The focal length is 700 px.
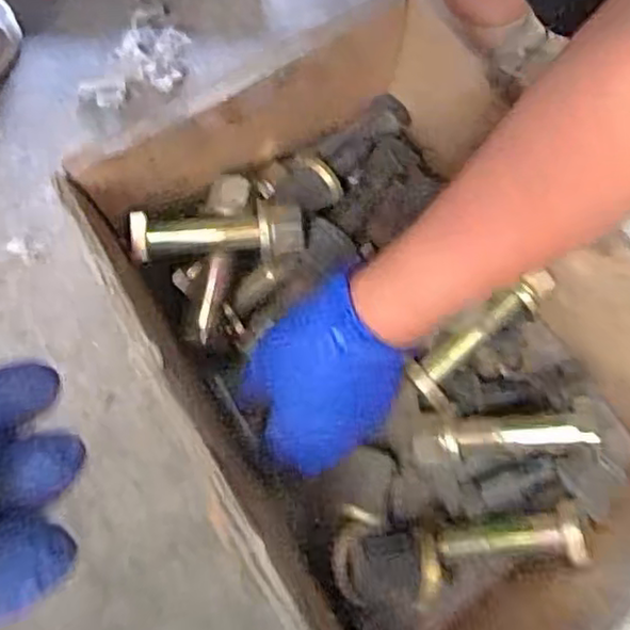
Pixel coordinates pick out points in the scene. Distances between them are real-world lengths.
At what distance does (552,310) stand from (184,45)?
0.384 metres

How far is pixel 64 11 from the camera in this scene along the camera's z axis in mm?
600

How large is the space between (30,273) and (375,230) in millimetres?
280

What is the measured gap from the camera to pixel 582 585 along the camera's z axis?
1.534ft

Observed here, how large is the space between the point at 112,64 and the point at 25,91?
0.259 feet

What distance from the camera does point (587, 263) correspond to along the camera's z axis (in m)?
0.451

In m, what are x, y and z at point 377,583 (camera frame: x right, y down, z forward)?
(0.038, 0.152, 0.486)

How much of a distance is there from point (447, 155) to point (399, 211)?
0.191ft

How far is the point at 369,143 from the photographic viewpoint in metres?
0.546

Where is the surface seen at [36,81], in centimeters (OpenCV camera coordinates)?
(-24.9, -21.1, 59.1)

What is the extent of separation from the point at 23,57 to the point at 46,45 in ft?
0.072

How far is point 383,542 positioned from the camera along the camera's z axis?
495mm

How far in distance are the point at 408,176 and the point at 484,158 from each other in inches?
9.17

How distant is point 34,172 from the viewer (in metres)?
0.579

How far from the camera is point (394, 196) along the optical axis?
54.4 centimetres

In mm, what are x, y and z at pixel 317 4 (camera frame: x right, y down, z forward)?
(1, -301, 623)

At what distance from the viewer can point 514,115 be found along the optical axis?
0.959 ft

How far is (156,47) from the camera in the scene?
1.934ft
